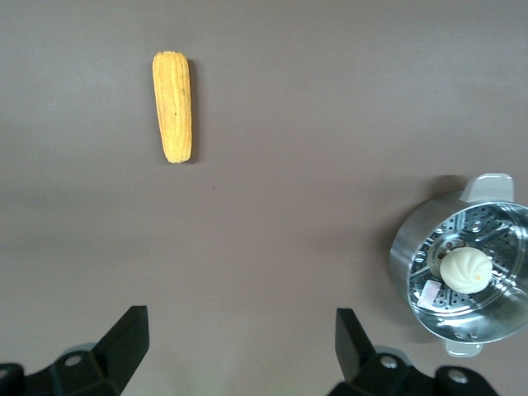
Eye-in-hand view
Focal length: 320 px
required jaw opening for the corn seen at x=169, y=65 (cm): 4.8
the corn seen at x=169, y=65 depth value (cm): 43.9
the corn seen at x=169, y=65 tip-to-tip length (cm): 15.5
